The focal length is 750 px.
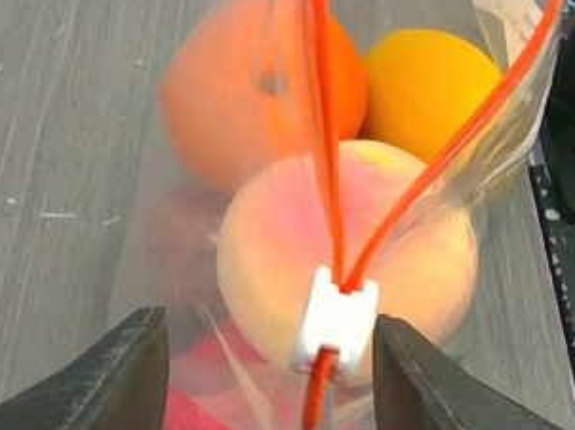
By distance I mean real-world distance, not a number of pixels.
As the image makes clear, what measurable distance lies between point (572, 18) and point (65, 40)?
0.336 m

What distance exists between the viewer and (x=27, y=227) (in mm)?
369

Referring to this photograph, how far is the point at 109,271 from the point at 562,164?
0.276 meters

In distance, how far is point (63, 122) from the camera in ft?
1.358

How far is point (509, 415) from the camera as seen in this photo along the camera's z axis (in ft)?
0.301

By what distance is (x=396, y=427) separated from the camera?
115mm

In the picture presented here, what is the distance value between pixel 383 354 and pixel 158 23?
39.0 cm

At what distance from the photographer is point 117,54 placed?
454 mm

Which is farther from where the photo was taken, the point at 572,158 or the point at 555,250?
the point at 572,158

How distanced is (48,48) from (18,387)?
0.217 metres

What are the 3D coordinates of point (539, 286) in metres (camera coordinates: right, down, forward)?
(0.138, 0.039, 0.407)

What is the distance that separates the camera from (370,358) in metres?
0.140

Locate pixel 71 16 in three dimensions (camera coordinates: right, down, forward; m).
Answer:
(-0.135, -0.124, 0.467)

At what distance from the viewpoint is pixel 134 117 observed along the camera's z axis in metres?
0.426

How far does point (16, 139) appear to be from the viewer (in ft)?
1.316
